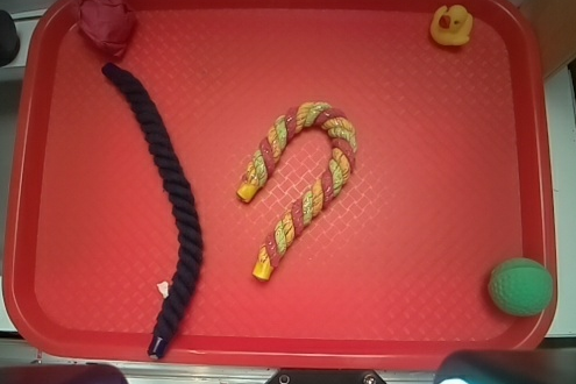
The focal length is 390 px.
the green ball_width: 4.3 cm
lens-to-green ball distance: 26.4 cm
